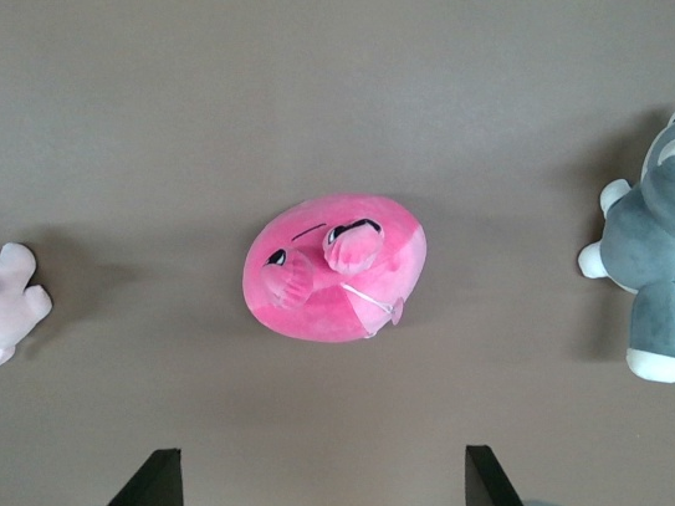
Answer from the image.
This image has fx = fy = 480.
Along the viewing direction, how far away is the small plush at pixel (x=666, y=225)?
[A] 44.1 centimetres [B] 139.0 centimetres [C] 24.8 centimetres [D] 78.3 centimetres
A
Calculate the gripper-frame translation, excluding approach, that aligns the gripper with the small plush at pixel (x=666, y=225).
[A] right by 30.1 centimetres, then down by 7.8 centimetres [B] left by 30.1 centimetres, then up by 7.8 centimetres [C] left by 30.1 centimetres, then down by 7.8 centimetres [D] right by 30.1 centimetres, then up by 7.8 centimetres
D
